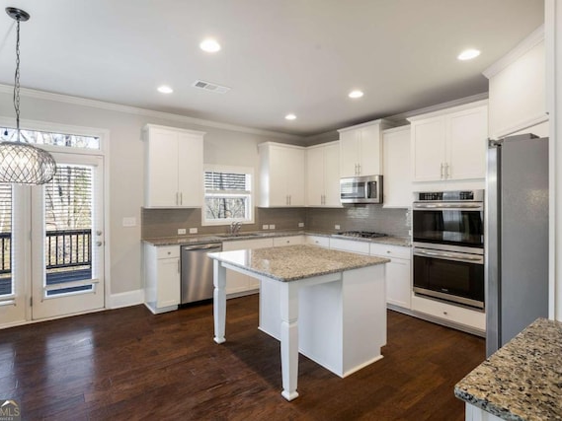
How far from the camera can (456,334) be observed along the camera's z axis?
3.38 m

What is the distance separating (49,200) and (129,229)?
98 cm

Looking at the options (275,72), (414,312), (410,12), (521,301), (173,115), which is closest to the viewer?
(521,301)

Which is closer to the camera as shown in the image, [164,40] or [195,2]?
[195,2]

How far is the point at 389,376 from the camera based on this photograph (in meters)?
2.54

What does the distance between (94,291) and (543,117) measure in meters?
4.96

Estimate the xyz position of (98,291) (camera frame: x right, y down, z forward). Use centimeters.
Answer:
(-242, 107, 401)

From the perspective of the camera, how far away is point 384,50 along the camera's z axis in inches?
106

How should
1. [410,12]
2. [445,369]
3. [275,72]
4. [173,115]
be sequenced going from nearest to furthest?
[410,12]
[445,369]
[275,72]
[173,115]

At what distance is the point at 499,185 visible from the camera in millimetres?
1817

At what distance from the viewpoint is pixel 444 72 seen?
10.3ft

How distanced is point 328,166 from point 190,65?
3.04 m

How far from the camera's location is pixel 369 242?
4.29 meters

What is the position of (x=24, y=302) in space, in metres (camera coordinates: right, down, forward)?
(-3.01, 1.08, 3.54)

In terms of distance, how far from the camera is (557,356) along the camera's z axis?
1.03 m

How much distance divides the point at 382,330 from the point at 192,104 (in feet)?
11.5

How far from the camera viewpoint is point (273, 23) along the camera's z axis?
2.27 metres

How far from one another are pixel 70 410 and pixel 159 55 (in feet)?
9.39

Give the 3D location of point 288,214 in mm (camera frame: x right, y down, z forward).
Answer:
(147, 78, 6053)

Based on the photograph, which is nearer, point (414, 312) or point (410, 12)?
point (410, 12)

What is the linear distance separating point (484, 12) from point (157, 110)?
389cm

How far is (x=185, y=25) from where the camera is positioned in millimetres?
2276

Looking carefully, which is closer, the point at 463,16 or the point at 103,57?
the point at 463,16
